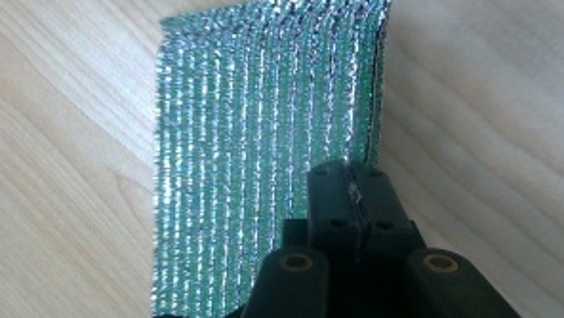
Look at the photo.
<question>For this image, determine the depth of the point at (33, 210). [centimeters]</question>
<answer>approximately 19.2 cm</answer>
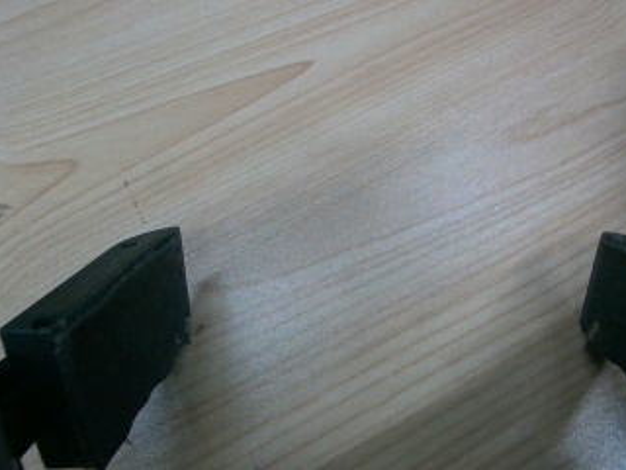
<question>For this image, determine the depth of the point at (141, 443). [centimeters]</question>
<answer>approximately 8.9 cm</answer>
